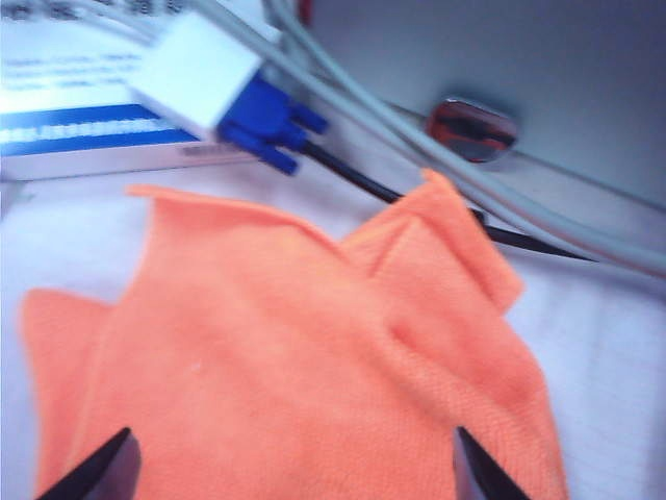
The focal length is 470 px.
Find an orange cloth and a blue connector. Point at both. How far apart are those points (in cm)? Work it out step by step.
Orange cloth: at (303, 365), depth ≈ 17.4 cm
Blue connector: at (264, 123), depth ≈ 19.9 cm
Difference across the image ≈ 9.7 cm
Depth difference = 19.9 - 17.4 = 2.5 cm
Straight-line distance = √(difference across the image² + depth difference²) = √(9.7² + 2.5²) = 10.0 cm
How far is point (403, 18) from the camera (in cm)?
19.3
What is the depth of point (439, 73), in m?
0.21
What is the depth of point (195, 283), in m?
0.19
